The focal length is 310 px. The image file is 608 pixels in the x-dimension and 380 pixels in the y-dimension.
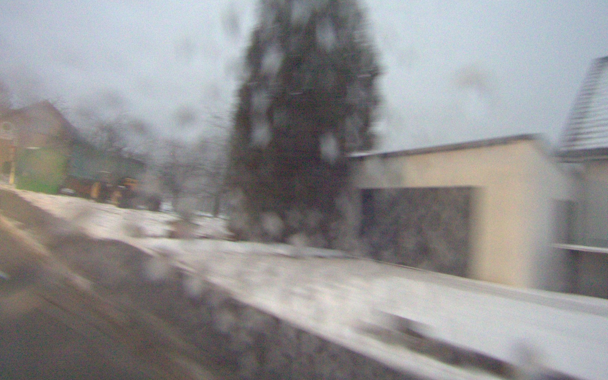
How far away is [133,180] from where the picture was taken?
14754 mm

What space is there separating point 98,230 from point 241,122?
4.39 meters

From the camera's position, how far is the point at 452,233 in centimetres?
781

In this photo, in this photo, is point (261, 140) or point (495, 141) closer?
point (495, 141)

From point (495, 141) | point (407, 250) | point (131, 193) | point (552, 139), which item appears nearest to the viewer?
point (552, 139)

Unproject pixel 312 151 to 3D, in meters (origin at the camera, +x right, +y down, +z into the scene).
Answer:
(0.21, -1.29, 8.87)

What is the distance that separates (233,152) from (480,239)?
6685mm

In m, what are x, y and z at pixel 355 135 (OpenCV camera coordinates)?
(1.48, -1.78, 9.21)

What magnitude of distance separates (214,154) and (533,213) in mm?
12763

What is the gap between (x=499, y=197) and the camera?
6.90 m

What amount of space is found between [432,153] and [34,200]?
14.2 meters

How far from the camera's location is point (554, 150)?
6.87 m

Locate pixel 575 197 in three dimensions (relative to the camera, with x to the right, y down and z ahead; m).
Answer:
(7.38, -0.03, 8.54)

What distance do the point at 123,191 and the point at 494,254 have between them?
44.7ft

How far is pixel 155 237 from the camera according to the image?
7096 mm

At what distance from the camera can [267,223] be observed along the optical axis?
8.42 m

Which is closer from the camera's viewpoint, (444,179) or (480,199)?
(480,199)

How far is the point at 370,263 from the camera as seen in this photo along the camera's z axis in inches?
332

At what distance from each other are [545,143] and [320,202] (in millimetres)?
5564

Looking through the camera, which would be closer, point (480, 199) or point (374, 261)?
point (480, 199)

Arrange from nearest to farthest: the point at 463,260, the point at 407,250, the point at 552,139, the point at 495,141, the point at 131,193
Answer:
the point at 552,139 → the point at 495,141 → the point at 463,260 → the point at 407,250 → the point at 131,193

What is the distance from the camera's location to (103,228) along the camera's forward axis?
7.86m

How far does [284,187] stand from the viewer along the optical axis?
863cm
